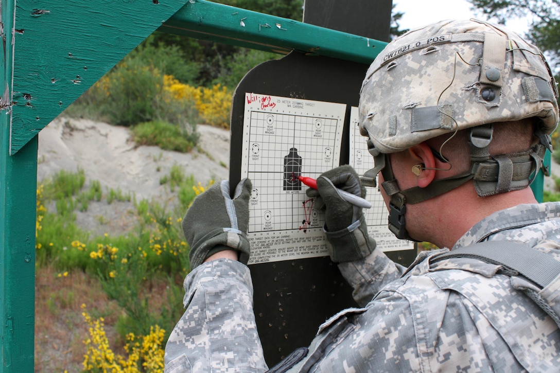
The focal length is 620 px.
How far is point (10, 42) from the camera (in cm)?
74.3
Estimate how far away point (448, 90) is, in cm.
75.1
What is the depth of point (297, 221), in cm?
100.9
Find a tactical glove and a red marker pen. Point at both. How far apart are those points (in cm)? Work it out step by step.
Tactical glove: pixel (343, 215), depth ≈ 98.7 cm
Red marker pen: pixel (340, 193), depth ≈ 98.3 cm
Offset across the image ≈ 3.5 cm
Depth offset = 98.7 - 98.3 = 0.4 cm
Total distance = √(offset across the image² + depth offset²) = √(3.5² + 0.4²) = 3.5 cm
